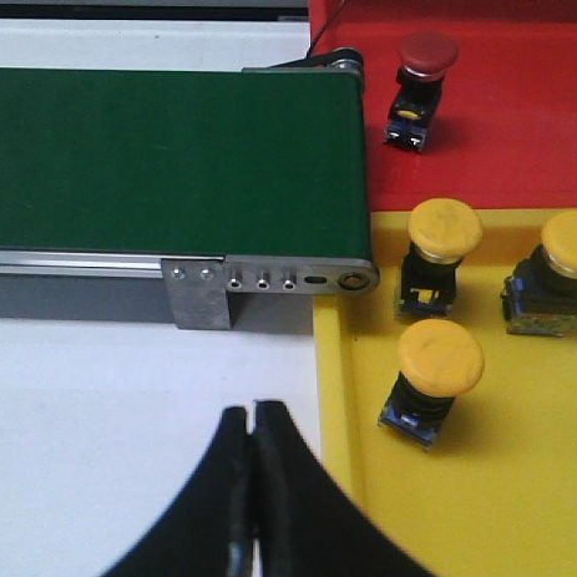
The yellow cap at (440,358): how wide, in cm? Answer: My estimate is 3.6 cm.
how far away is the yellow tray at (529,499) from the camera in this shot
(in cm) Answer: Its depth is about 31.0 cm.
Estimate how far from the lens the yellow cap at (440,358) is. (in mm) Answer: Somewhere near 272 mm.
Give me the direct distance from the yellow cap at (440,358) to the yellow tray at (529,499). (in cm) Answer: It comes to 10.1 cm.
